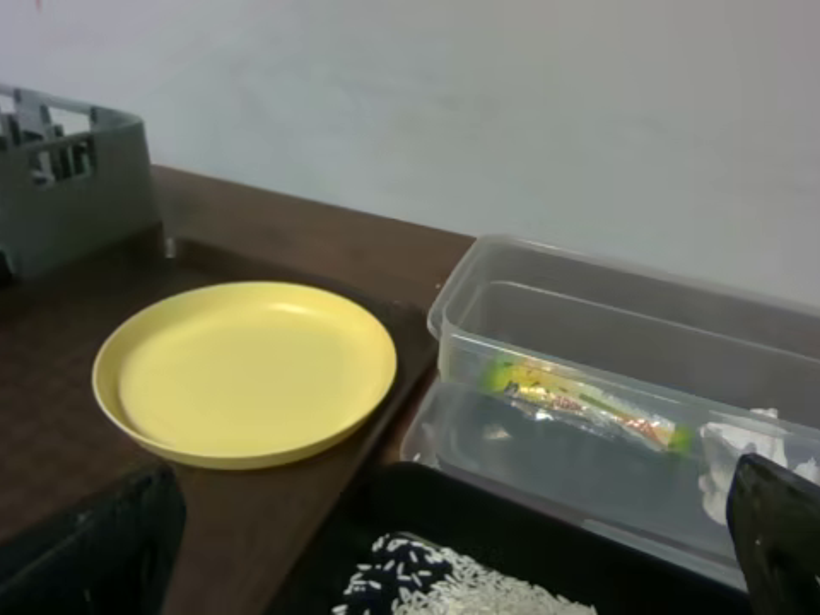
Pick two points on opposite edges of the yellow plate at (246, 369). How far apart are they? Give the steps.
True size ~ 18.2 cm
Opposite edges: (93, 375), (393, 375)
Apparent size = 393 - 93 = 300 px
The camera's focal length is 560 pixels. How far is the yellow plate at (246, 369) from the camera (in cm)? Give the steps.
Distance from the camera = focal length * true size / apparent size = 560 * 18.2 / 300 = 34.0 cm
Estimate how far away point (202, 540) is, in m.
0.264
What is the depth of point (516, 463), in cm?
32.6
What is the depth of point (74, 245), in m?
0.472
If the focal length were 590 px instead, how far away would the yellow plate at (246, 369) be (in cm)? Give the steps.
Distance from the camera = focal length * true size / apparent size = 590 * 18.2 / 300 = 35.8 cm
